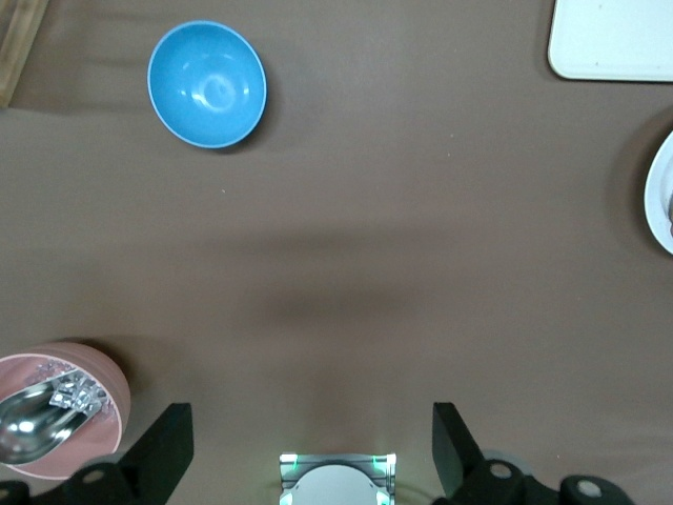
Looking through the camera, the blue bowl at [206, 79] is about four hundred ninety-two millimetres away.
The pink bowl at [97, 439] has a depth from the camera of five hundred ninety millimetres.
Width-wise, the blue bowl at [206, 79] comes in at one hundred thirty-two millimetres.
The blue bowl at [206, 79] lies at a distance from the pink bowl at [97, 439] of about five hundred twenty-eight millimetres.
